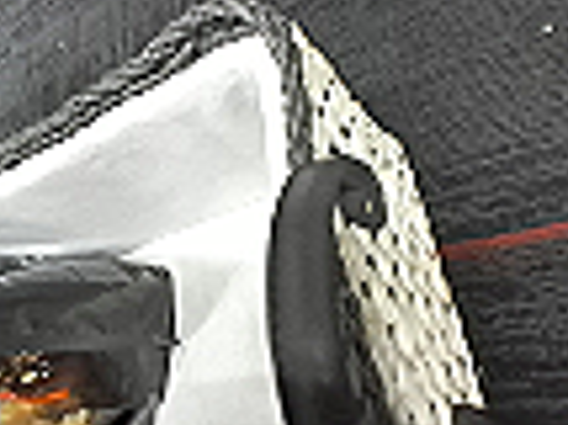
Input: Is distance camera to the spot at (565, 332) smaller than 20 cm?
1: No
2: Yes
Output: 1
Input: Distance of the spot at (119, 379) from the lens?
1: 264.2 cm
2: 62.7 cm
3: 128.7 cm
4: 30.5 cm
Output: 4
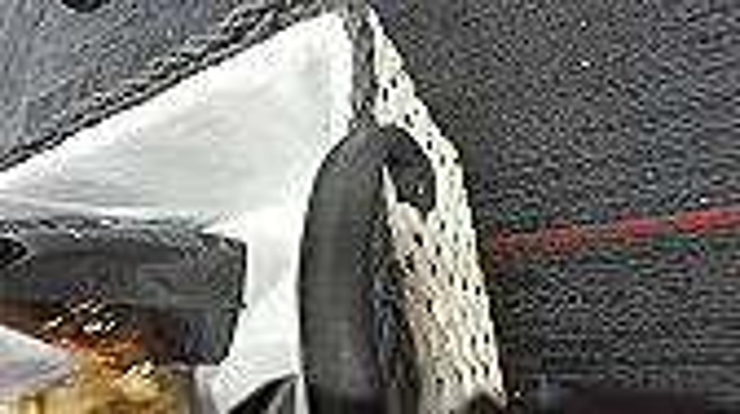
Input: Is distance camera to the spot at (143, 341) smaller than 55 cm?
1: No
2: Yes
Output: 2
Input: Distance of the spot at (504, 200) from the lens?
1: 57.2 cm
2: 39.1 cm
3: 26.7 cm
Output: 3
